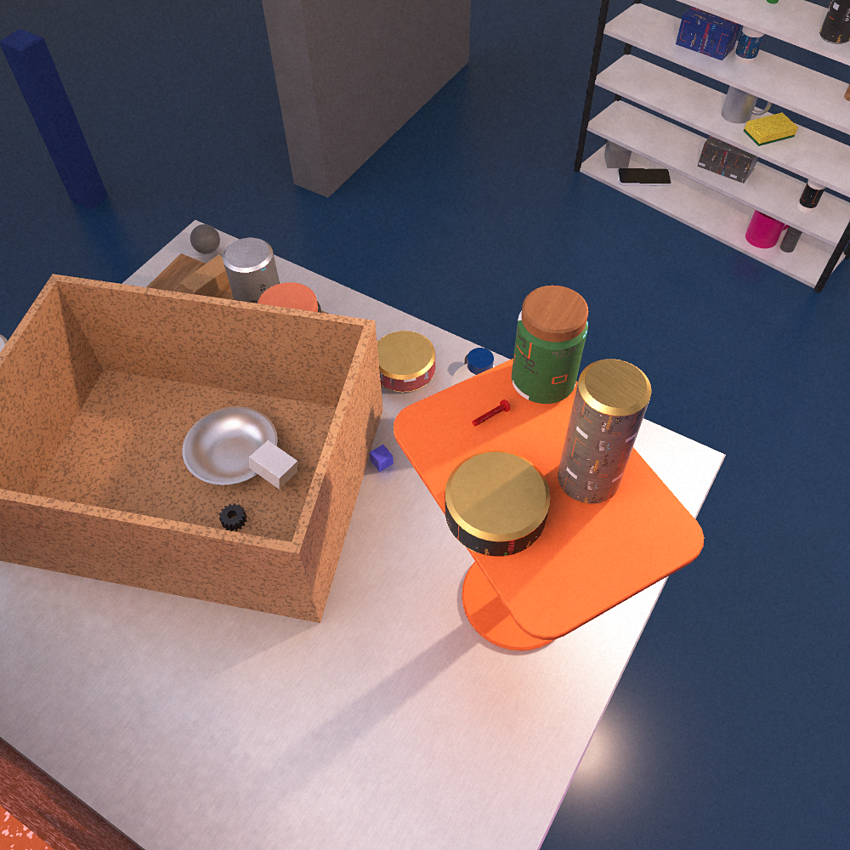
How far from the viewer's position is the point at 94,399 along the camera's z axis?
107.6 cm

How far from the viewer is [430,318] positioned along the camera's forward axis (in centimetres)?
206.6

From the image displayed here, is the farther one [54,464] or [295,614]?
[54,464]

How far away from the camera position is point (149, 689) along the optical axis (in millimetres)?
854

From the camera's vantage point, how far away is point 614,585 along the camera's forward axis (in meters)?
0.642

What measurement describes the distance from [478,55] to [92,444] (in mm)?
2247

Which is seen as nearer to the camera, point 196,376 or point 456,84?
point 196,376

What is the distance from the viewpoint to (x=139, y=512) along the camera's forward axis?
3.196 feet

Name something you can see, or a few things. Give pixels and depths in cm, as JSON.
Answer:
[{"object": "can", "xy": [405, 360], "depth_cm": 106.6}, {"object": "cube", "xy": [381, 457], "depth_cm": 99.5}]

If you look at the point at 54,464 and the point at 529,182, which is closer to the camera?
the point at 54,464

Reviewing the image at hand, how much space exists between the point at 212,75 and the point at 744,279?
1.841 metres

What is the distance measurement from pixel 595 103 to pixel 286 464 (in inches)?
82.40

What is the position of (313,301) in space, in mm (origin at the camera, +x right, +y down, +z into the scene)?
(-140, -155, 1015)

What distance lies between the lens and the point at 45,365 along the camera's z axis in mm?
974

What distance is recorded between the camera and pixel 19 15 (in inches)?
116.71

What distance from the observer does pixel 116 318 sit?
1005mm

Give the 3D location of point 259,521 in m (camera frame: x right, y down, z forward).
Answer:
(-0.197, 0.115, 0.965)

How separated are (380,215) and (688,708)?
4.947 feet
